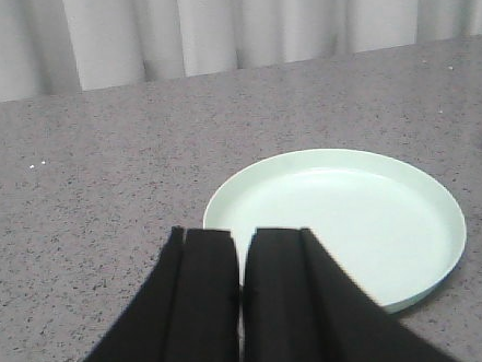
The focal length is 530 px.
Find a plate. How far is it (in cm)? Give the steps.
Location: (385, 219)
Edge pixels: (214, 196), (463, 249)
Size in the image = √((463 − 214)² + (249 − 196)²) = 255 px
Real size ≈ 18.4 cm
Depth = focal length × real size ÷ size in the image = 530 × 18.4 ÷ 255 = 38.2 cm
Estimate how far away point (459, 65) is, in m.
0.667
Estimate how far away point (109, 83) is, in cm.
71.2
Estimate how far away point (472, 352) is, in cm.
30.3
